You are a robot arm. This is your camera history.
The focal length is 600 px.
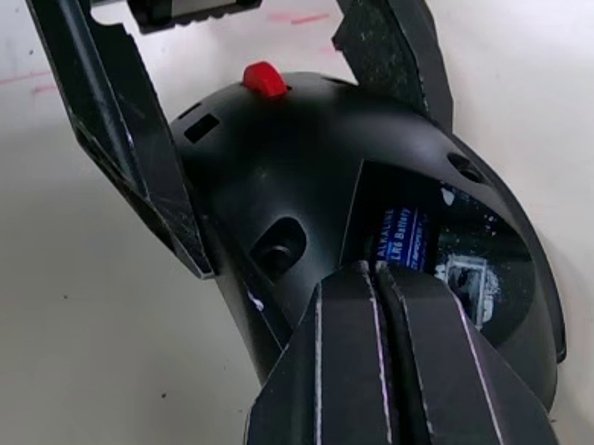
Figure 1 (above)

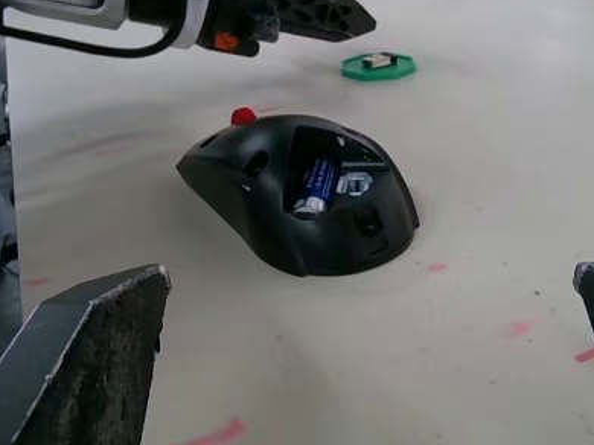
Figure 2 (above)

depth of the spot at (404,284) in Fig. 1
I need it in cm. Around 7.7 cm.
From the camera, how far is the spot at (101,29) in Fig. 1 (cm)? Around 11.0 cm.
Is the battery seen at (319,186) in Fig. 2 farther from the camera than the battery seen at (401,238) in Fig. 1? Yes.
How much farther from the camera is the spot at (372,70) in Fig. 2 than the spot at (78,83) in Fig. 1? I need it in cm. 25.3 cm.
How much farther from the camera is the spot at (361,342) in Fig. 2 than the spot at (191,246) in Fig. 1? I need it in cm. 4.1 cm.
